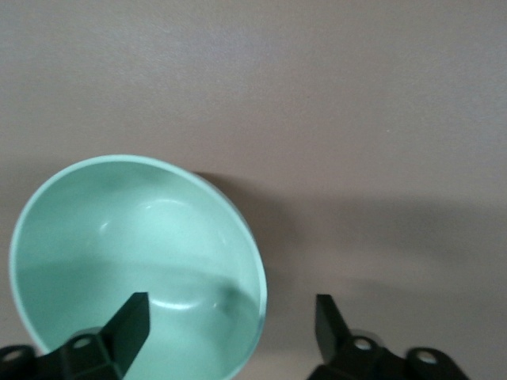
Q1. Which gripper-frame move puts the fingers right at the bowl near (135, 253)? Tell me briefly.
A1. Move 6.8 cm to the left, 1.4 cm up and 4.0 cm forward.

